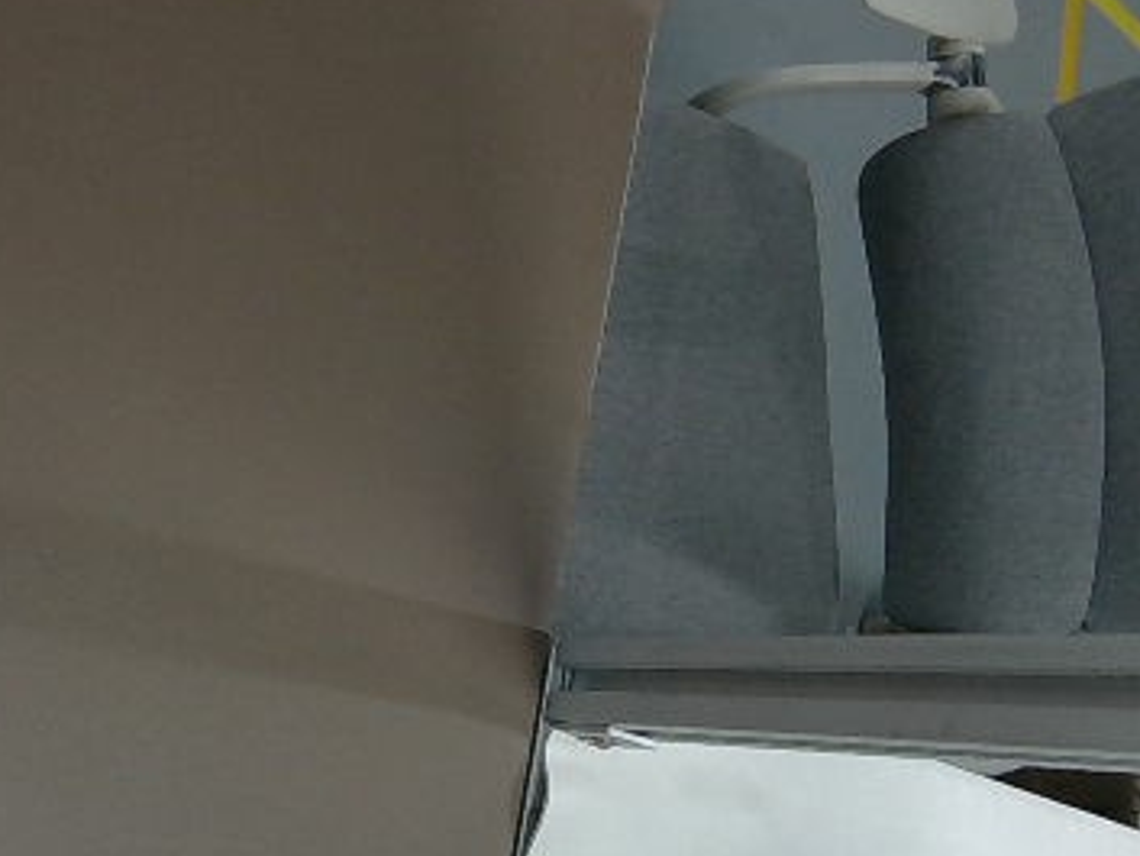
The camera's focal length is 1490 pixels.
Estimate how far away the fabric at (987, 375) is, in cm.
114.0
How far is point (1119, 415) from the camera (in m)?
1.177
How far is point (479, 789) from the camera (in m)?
0.504
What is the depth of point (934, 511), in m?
1.217
